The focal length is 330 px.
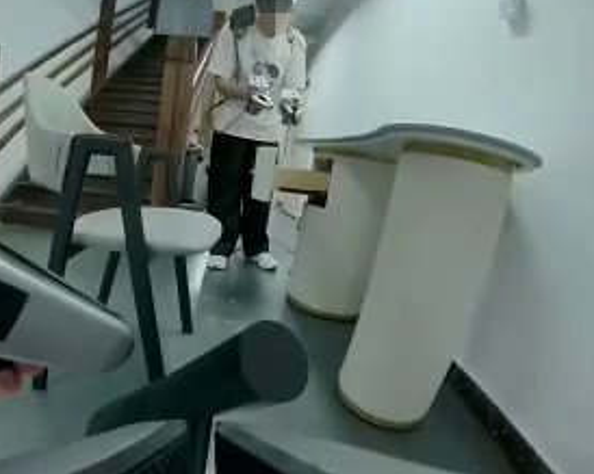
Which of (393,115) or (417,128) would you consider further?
(393,115)

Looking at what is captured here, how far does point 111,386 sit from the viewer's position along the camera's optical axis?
704mm

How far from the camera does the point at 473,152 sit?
69.8 cm

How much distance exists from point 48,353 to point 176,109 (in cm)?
185.1

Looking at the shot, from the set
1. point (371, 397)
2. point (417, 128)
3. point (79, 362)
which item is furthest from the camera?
point (371, 397)

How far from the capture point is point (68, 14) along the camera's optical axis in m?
2.317

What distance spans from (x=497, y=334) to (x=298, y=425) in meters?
0.690

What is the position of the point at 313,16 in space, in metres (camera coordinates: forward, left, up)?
(3.760, -0.324, 2.683)

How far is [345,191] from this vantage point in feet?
4.462

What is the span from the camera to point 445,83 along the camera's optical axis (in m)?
1.465

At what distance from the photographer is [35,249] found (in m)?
1.394

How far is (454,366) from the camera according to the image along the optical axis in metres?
1.147

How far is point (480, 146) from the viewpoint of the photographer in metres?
0.652

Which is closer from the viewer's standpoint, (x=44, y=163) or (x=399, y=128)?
(x=44, y=163)

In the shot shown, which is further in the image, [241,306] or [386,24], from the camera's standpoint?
[386,24]

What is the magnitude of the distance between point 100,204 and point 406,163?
6.488ft

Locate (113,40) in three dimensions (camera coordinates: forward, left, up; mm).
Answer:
(3338, 2093, 2532)

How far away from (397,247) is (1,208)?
7.727 feet

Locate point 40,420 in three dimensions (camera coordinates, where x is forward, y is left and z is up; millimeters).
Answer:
(510, 547, -416)

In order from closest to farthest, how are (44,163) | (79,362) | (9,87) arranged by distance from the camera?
(79,362), (44,163), (9,87)

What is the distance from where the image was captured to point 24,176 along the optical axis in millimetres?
1943

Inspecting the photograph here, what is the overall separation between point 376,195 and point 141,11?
4.892 metres

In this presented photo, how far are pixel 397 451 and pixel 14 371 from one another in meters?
0.914
